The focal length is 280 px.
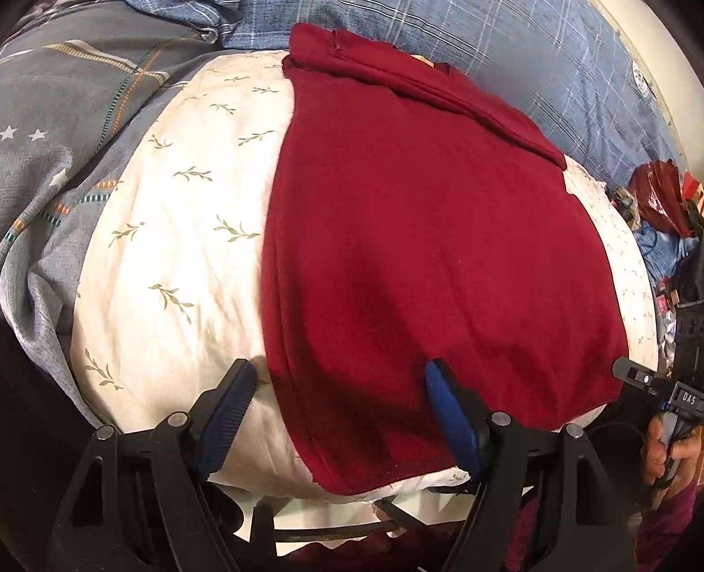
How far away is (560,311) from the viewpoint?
16.4 centimetres

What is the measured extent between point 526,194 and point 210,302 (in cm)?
26.2

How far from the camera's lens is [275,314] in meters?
0.112

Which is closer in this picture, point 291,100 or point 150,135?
point 150,135

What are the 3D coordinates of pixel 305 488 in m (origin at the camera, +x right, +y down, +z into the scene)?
(-0.022, 0.101, 0.110)

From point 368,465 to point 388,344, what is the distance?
5.4 centimetres

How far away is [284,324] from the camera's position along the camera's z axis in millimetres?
110

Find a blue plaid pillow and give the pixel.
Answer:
(558, 70)

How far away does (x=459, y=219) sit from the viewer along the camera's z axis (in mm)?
163

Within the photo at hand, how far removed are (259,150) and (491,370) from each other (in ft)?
0.598

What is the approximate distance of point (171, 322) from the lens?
0.104 metres

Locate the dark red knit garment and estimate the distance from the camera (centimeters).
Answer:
(422, 246), 14.1 centimeters

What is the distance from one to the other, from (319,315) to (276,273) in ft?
0.086

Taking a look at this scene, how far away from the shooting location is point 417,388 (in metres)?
0.113

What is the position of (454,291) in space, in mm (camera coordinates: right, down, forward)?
(53, 3, 137)

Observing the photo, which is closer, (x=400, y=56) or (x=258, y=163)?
(x=258, y=163)

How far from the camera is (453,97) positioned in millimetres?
236

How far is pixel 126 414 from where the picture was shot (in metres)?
0.084

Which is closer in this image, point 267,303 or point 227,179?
point 267,303
